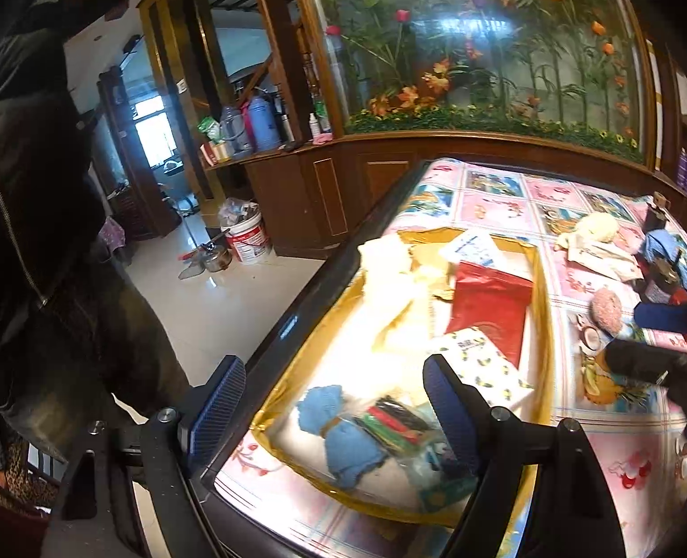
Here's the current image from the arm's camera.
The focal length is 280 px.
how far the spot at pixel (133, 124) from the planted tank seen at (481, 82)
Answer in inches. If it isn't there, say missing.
138.7
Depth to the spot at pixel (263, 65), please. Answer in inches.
53.3
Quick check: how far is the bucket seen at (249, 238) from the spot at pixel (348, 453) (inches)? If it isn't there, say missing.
68.8
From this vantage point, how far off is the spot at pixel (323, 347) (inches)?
9.0
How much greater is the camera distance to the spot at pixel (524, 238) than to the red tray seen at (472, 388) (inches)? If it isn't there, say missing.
missing
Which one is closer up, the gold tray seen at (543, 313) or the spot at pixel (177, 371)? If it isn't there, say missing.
gold tray seen at (543, 313)
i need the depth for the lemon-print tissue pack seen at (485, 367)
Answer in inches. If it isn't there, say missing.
6.0
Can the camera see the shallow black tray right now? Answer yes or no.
No
